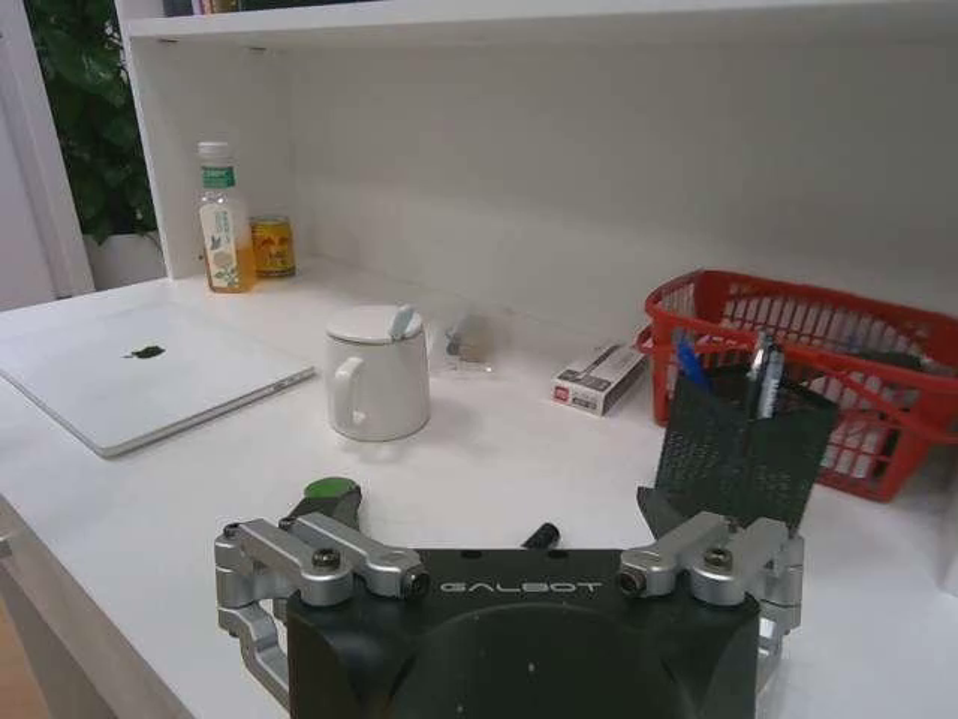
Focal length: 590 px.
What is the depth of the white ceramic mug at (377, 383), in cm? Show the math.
Physical size ≈ 11.5 cm
Endpoints: (377, 306), (377, 439)
Size in pixels = 439 - 306 = 133 px
Depth = focal length × physical size / size in pixels = 590 × 11.5 / 133 = 51.0 cm
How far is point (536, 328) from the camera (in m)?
0.743
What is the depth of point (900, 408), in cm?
40.2
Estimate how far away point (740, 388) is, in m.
0.407
